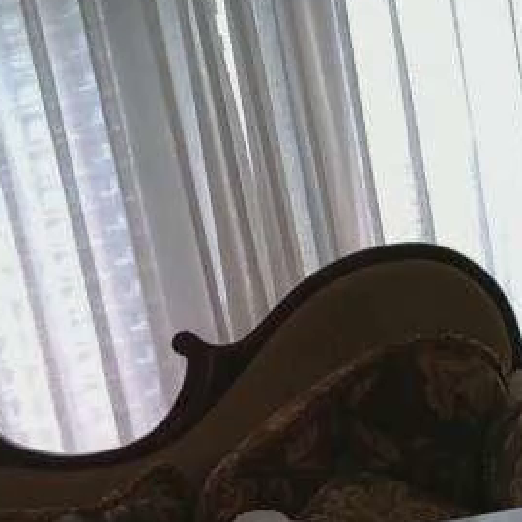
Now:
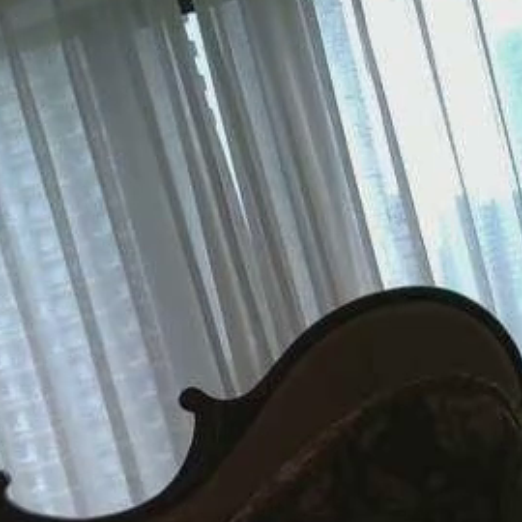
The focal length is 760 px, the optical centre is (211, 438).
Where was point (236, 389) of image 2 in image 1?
[230, 335]
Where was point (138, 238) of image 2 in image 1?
[139, 173]
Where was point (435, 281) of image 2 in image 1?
[437, 238]
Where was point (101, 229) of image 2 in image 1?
[101, 155]
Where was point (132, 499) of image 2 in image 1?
[119, 436]
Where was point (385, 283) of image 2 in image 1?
[387, 236]
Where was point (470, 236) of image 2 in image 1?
[476, 194]
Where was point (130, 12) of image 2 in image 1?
out of view
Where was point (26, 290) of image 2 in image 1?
[22, 219]
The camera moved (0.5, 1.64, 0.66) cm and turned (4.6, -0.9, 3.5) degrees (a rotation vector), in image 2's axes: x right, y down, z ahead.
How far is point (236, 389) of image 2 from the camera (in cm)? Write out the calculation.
In image 1: (230, 335)
Lens distortion: small
Corrected for the turn = (230, 335) rotated by (-4.6, 0.9, -3.5) degrees = (237, 395)
Parallax in y = 395 − 389 = 6 px, too small to triangulate
Depth by eye ≈ 246.3 cm
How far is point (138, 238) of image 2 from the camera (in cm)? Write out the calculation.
In image 1: (139, 173)
Lens distortion: small
Corrected for the turn = (139, 173) rotated by (-4.6, 0.9, -3.5) degrees = (139, 244)
Parallax in y = 244 − 238 = 6 px, too small to triangulate
Depth by eye ≈ 244.8 cm
